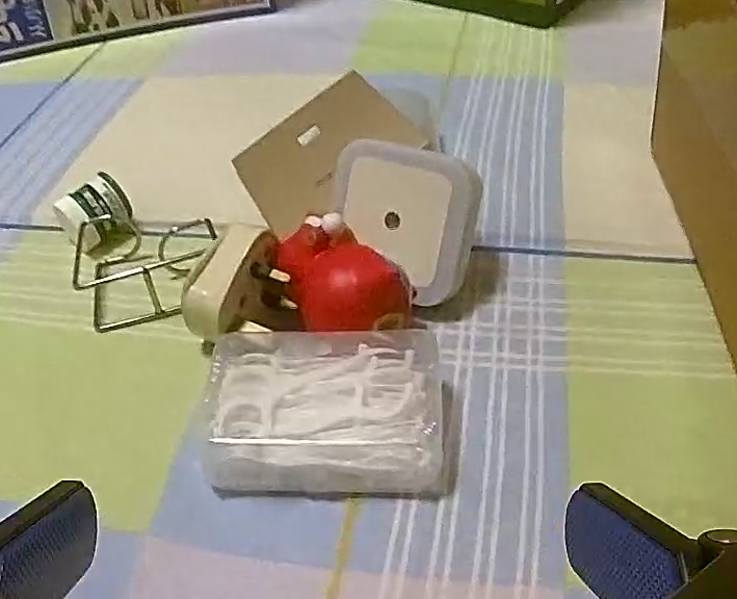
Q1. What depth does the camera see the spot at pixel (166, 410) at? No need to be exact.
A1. About 30 cm.

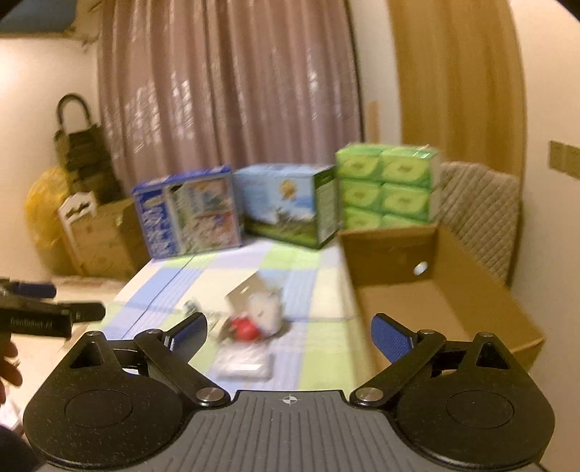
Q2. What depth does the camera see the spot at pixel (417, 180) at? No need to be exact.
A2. About 56 cm.

